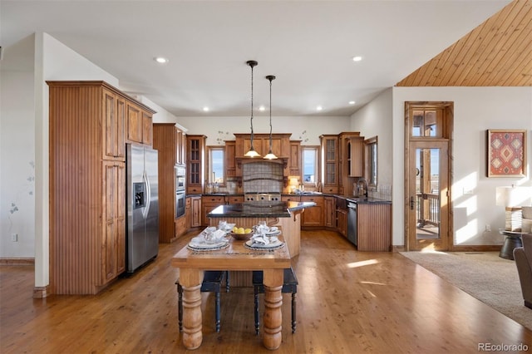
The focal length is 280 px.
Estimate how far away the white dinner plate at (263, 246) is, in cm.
232.2
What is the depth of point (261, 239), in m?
2.359
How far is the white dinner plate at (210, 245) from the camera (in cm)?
230.1
